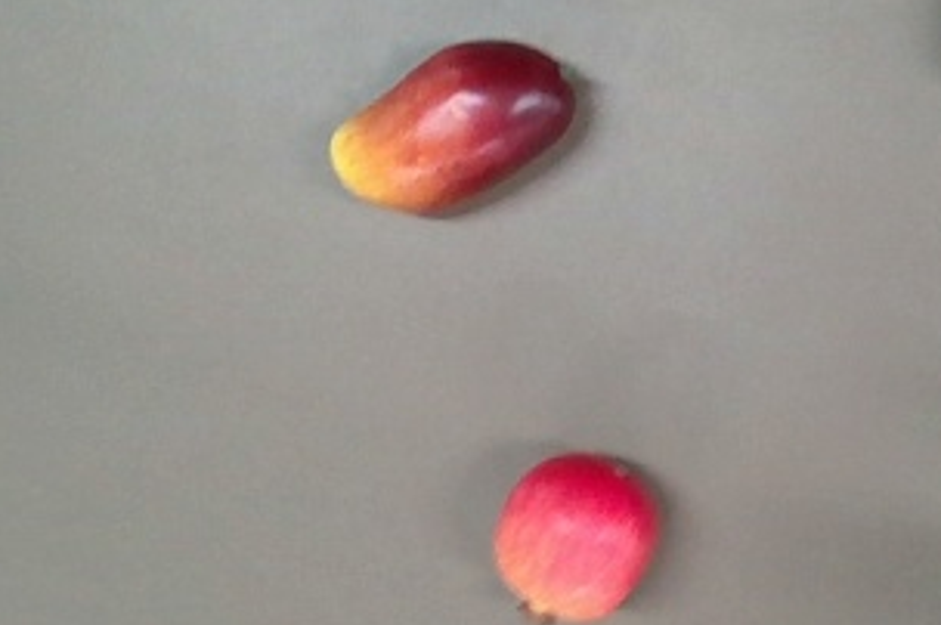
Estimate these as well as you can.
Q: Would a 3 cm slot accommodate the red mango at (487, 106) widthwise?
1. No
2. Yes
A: 1
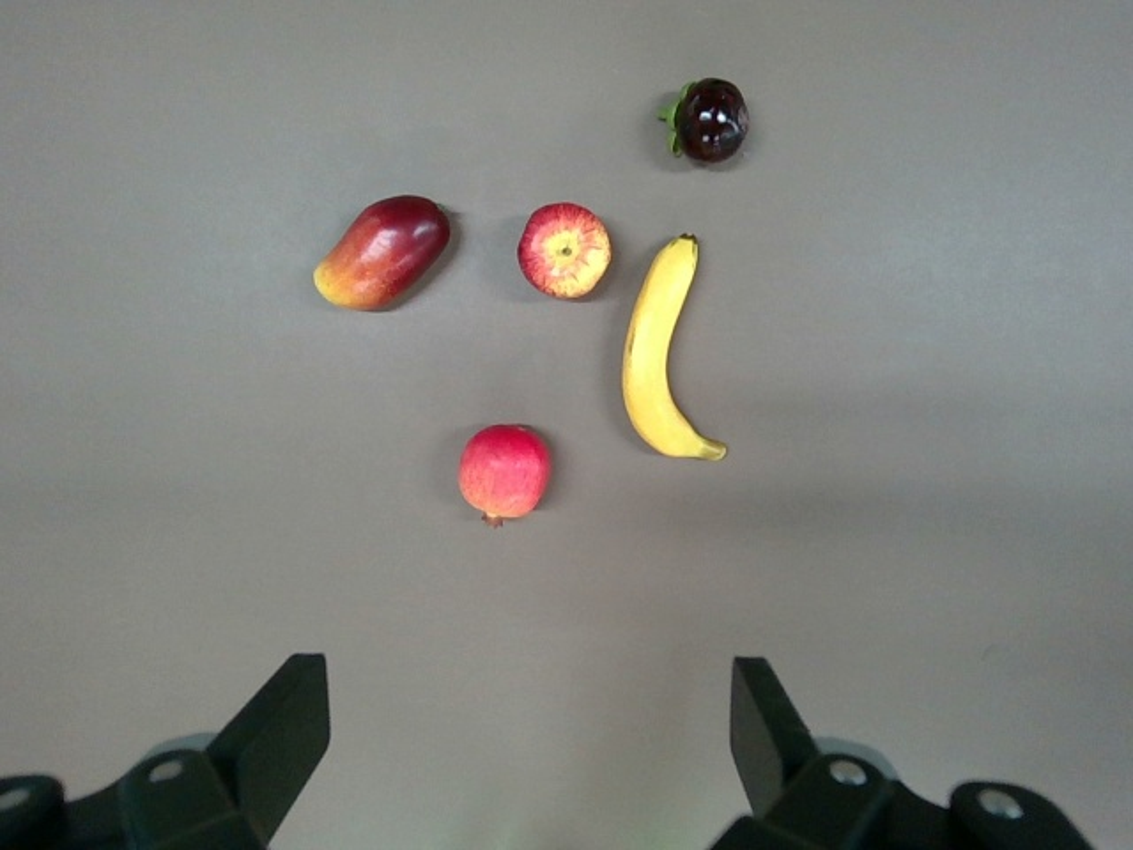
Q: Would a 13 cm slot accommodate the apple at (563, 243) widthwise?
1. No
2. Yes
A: 2
